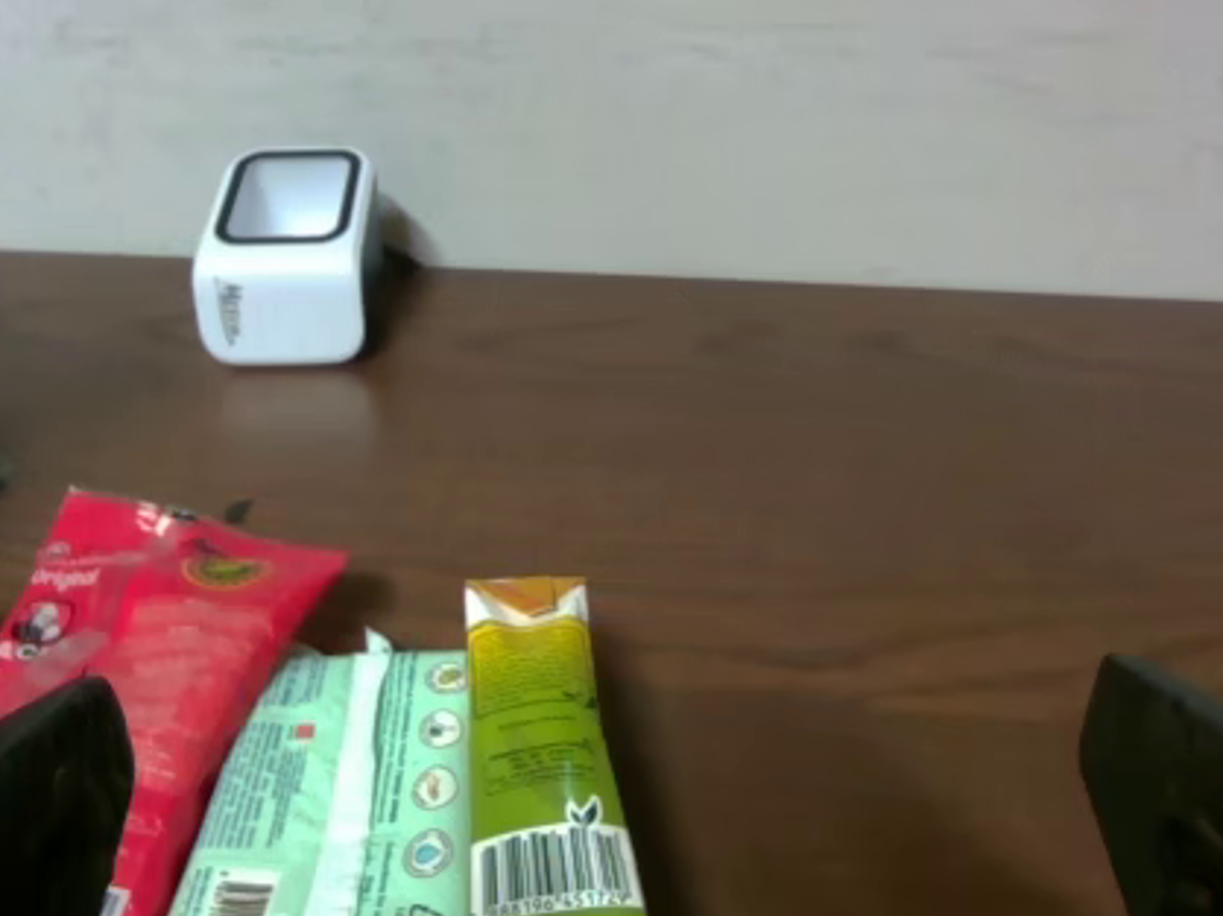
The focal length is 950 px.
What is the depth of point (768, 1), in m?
0.530
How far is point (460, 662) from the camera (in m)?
0.292
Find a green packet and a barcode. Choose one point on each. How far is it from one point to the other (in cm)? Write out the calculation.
Green packet: at (335, 832), depth ≈ 24.8 cm
Barcode: at (548, 867), depth ≈ 19.9 cm
Gap in the image plane ≈ 6.0 cm
Depth gap = 24.8 - 19.9 = 4.9 cm
Straight-line distance = √(gap in the image plane² + depth gap²) = √(6.0² + 4.9²) = 7.7 cm
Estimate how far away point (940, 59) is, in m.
0.534
